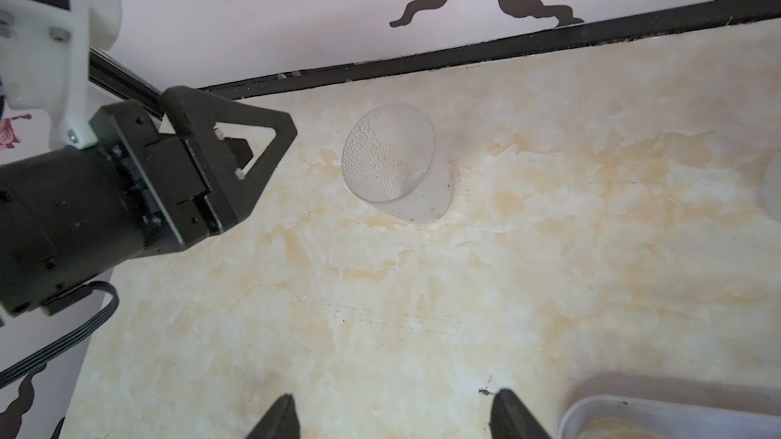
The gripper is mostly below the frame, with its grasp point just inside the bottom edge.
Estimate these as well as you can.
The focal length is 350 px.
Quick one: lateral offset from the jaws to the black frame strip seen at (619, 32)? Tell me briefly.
Best guess: 219 millimeters right.

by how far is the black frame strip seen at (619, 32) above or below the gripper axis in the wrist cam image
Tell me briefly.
Should be 78 millimeters up.

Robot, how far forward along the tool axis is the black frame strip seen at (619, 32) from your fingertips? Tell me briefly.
The black frame strip seen at (619, 32) is 306 millimeters ahead.

